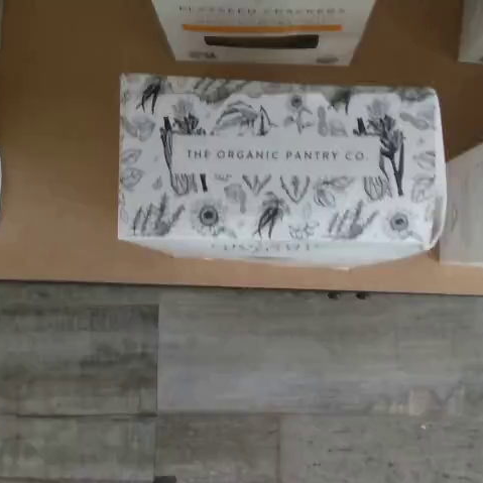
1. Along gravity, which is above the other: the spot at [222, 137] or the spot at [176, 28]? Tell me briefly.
The spot at [222, 137] is higher.
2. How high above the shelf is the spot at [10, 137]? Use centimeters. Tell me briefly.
It's 0.0 cm up.
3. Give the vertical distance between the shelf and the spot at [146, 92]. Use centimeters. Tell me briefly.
It's 18.4 cm up.
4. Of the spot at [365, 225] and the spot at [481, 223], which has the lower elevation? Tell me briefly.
It's the spot at [481, 223].
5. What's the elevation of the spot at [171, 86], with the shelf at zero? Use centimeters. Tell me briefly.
It's 18.3 cm up.
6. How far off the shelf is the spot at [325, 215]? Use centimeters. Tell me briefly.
Its height is 18.6 cm.
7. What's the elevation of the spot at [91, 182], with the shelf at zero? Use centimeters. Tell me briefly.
Its height is 0.0 cm.
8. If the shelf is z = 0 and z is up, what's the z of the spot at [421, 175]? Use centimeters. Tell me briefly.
Its height is 19.1 cm.
